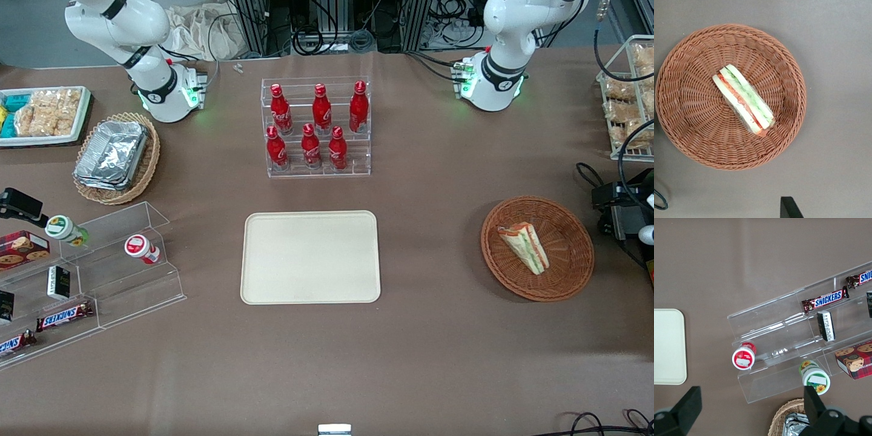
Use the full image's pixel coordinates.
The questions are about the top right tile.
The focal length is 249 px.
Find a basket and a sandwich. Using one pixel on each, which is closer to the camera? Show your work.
Basket: at (685, 119), depth ≈ 53.3 cm
Sandwich: at (745, 100), depth ≈ 43.7 cm
Compare the depths: 43.7 < 53.3
Closer to the camera: sandwich
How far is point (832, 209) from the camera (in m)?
0.628
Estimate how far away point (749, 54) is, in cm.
48.8
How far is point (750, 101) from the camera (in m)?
0.436
